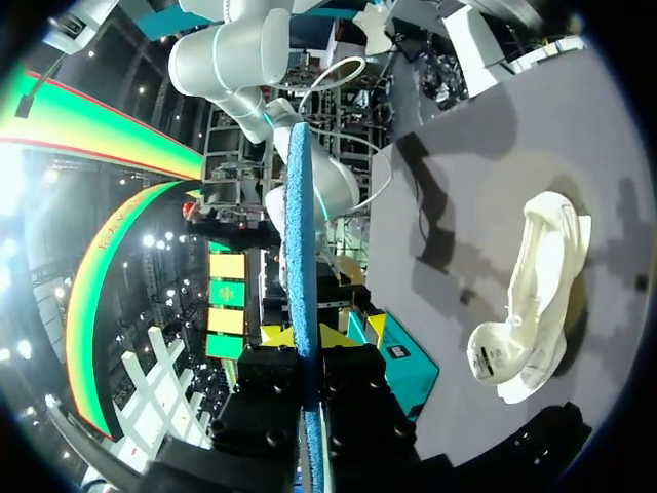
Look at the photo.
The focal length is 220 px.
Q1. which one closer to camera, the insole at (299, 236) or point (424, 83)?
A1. The insole at (299, 236), I think.

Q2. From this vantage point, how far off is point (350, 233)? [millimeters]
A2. About 3871 mm.

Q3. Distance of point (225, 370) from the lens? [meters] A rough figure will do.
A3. 6.23 m, roughly.

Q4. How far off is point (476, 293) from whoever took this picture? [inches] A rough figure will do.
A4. Looks like 13 in.

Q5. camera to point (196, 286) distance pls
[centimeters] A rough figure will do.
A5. Close to 641 cm.

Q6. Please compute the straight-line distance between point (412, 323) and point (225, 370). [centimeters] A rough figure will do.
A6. About 791 cm, straight-line.

